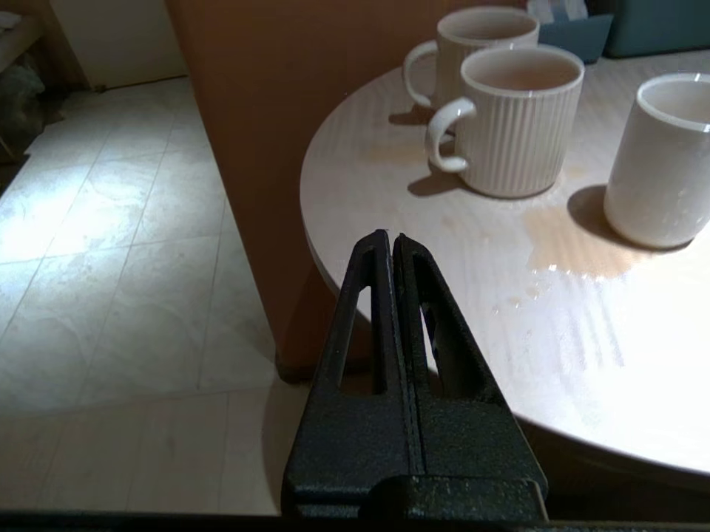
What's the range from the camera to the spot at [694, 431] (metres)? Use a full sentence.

In this image, the depth of the spot at [694, 431] is roughly 0.26m.

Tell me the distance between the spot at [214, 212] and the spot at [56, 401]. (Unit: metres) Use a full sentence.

The distance separating the spot at [214, 212] and the spot at [56, 401] is roughly 0.70m.

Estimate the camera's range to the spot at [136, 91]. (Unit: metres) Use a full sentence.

The spot at [136, 91] is at a depth of 2.16m.

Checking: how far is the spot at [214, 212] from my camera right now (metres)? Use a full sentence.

The spot at [214, 212] has a depth from the camera of 1.54m.

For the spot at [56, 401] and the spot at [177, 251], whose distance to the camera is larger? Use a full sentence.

Of the spot at [56, 401] and the spot at [177, 251], the one farther from the camera is the spot at [177, 251].

